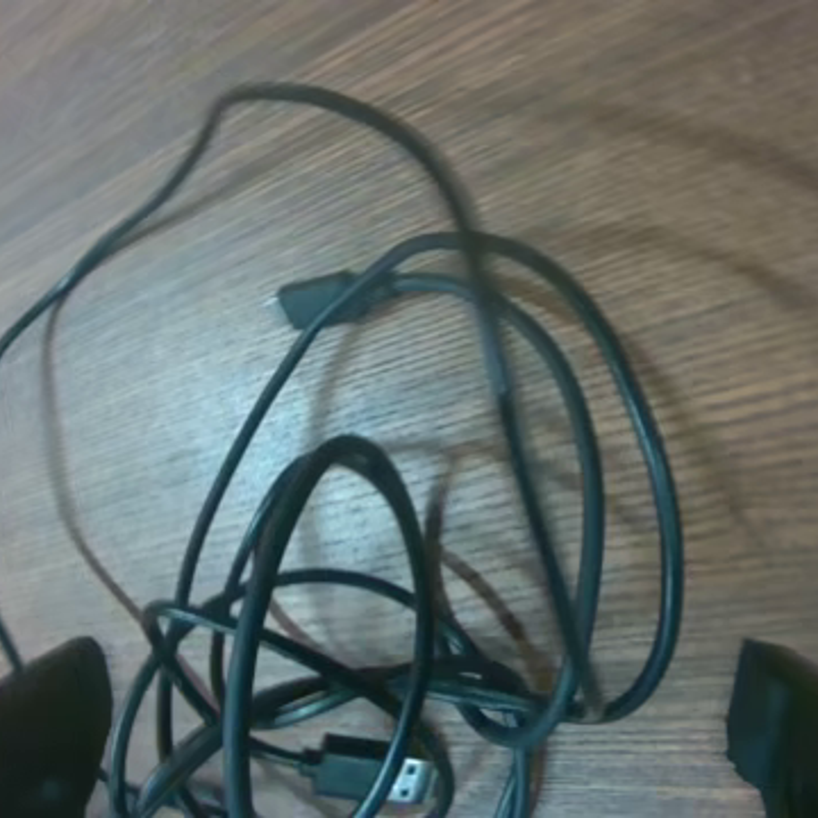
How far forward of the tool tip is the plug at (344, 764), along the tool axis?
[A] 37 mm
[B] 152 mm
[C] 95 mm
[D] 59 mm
D
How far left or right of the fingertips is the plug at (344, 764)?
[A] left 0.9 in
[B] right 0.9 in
A
